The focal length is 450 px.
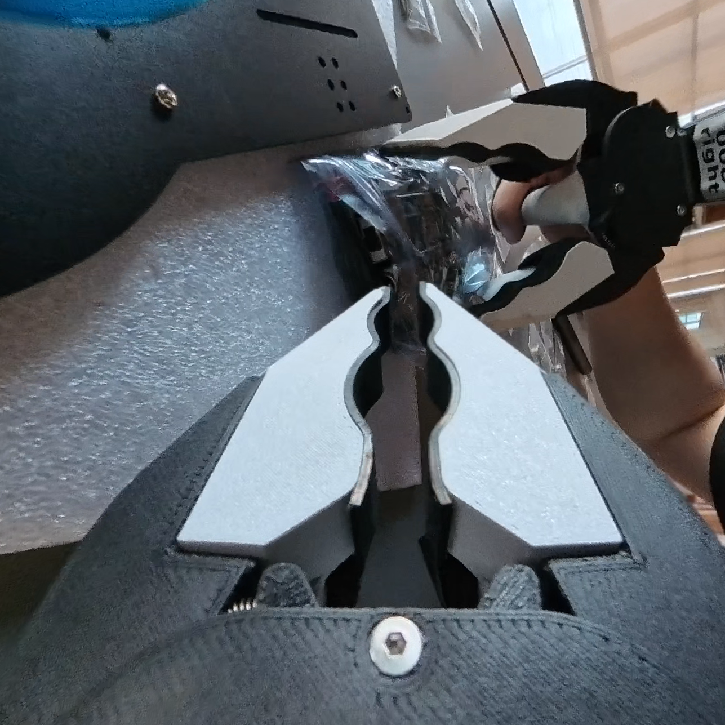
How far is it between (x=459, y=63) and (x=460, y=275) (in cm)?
25.3

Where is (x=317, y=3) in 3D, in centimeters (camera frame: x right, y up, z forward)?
(-1.5, 13.8, 16.6)

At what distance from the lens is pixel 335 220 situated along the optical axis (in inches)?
6.42

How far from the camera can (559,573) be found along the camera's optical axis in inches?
2.38

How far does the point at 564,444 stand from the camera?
77mm

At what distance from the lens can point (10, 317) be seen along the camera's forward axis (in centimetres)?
8.5

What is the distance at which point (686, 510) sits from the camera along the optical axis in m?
0.066

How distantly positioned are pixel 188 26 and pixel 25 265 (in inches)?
3.07

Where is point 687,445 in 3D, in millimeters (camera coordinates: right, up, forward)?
(298, -73, 387)

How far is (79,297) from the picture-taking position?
93mm

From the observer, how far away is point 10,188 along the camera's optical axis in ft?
0.264

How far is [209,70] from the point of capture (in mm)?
118

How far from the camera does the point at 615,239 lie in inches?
8.51

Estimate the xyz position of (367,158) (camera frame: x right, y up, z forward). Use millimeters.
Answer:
(4, 81, 172)
